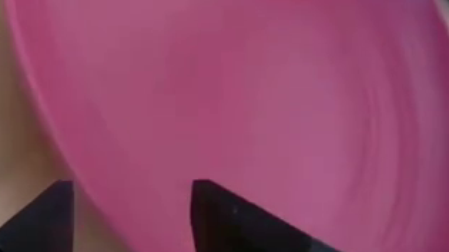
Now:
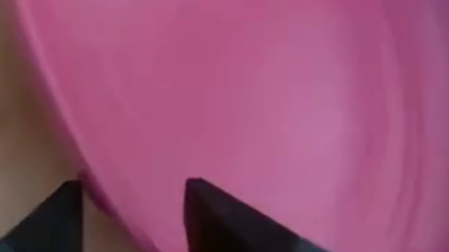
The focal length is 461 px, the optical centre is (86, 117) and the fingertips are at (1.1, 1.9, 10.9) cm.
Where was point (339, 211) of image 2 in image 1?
[340, 214]
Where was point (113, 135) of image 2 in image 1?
[106, 163]
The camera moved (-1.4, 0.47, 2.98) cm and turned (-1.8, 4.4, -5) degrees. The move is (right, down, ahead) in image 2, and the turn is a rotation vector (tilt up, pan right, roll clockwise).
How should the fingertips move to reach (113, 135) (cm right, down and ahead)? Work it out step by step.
In image 1: (106, 163)
Lens distortion: small
Without the rotation = (106, 163) rotated by (1.8, -4.4, 5) degrees = (67, 148)
Parallax in x = 67 - 113 = -46 px
Pixels from centre = 67 - 86 = -19 px
Depth = (focal length * move right - pixels from centre * move ahead) / parallax = (461 * (-1.4) - (-19) * 2.98) / (-46) = (-645.4 - (-56.62)) / (-46) = -588.78 / (-46) = 12.8 cm
Right of the camera = (x - centre x) * depth / focal length = (113 - 86) * 12.8 / 461 = 0.7 cm
Down from the camera = (y - centre y) * depth / focal length = (135 - 117) * 12.8 / 461 = 0.5 cm
From the fingertips = (right, down, depth) - fingertips = (0.7, 0.5, 12.8) - (1.1, 1.9, 10.9) = (-0.4, -1.4, 1.9) cm
Between the fingers? no
